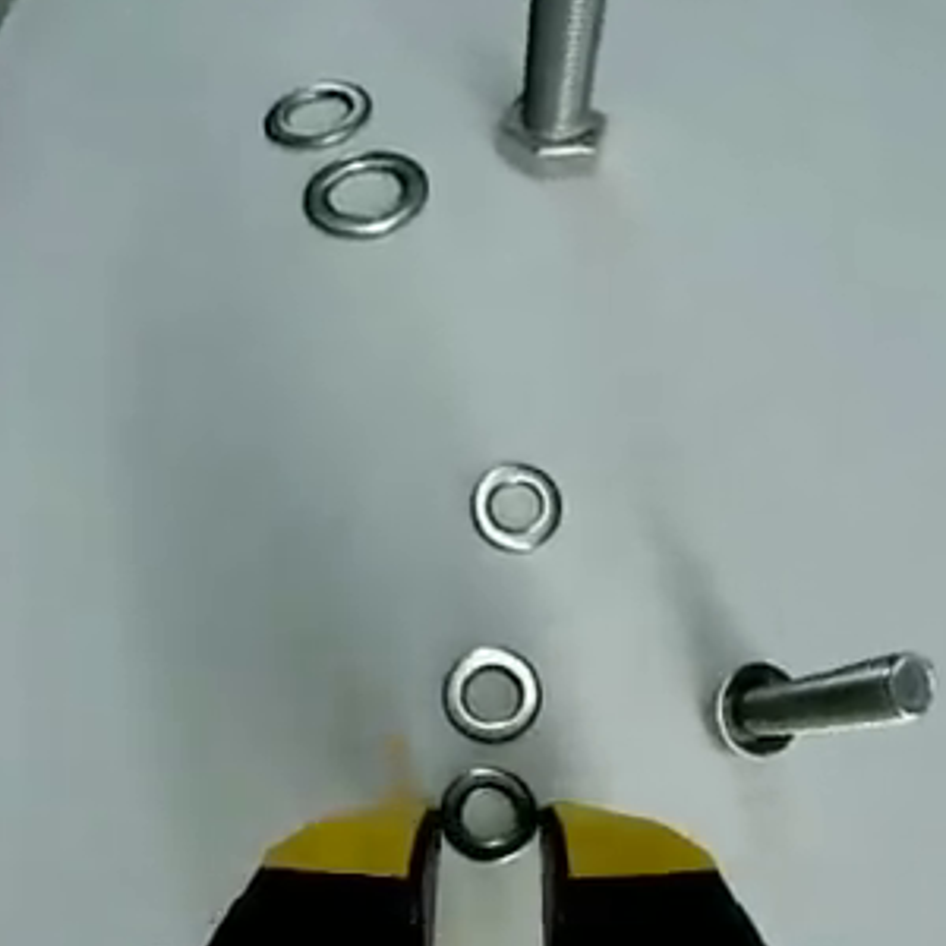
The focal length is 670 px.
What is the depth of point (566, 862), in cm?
8.7
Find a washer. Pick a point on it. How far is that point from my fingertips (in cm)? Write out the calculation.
Where the fingertips would meet: pixel (518, 786), depth ≈ 12.8 cm
Washer: pixel (490, 660), depth ≈ 13.4 cm
Forward = object depth - fingertip depth = 13.4 - 12.8 = 0.6 cm
Right of the fingertips ≈ -0.6 cm
Down from the fingertips ≈ -2.6 cm
Straight-line distance = √(forward² + right² + down²) = √(0.6² + (-0.6)² + (-2.6)²) = 2.7 cm
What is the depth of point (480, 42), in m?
0.205
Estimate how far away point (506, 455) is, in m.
0.149
